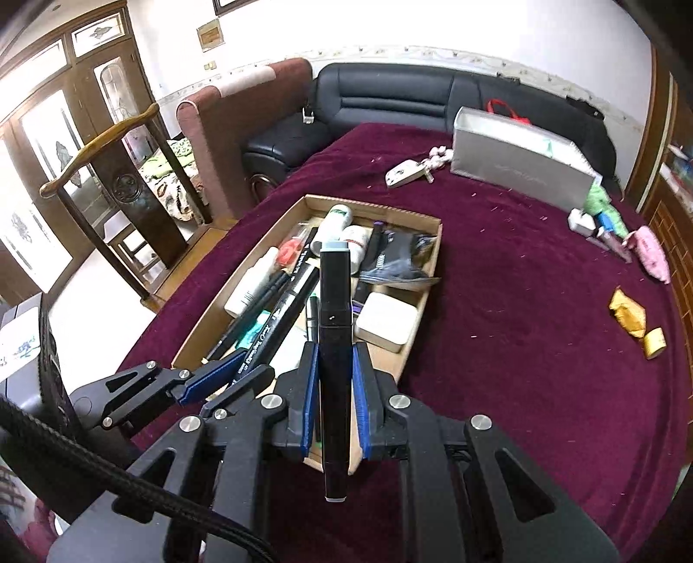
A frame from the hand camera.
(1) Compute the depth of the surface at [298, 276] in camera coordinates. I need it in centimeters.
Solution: 18.2 centimeters.
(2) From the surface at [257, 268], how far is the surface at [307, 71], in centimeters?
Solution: About 172.7 centimeters, straight-line.
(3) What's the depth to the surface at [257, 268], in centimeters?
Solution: Approximately 30.5 centimeters.
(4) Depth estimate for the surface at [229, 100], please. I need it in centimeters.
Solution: Roughly 100.1 centimeters.
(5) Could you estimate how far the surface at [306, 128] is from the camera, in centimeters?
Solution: 128.8 centimeters, roughly.
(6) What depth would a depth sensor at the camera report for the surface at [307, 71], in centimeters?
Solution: About 133.8 centimeters.
